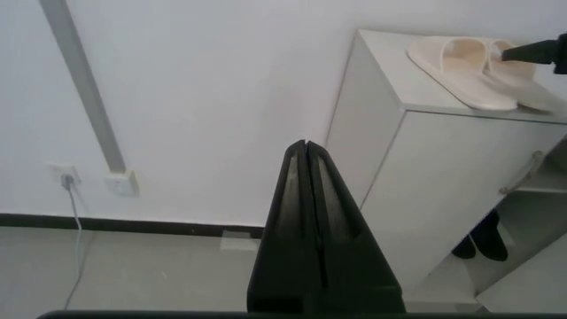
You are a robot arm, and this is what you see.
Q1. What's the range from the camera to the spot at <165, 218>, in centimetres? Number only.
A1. 105

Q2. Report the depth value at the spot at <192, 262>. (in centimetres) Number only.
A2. 105

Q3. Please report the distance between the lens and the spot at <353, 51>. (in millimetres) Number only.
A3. 643

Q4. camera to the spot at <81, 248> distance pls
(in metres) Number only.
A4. 1.03

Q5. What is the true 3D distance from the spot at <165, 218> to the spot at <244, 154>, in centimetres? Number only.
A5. 43

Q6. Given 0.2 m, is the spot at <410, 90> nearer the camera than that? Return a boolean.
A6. False

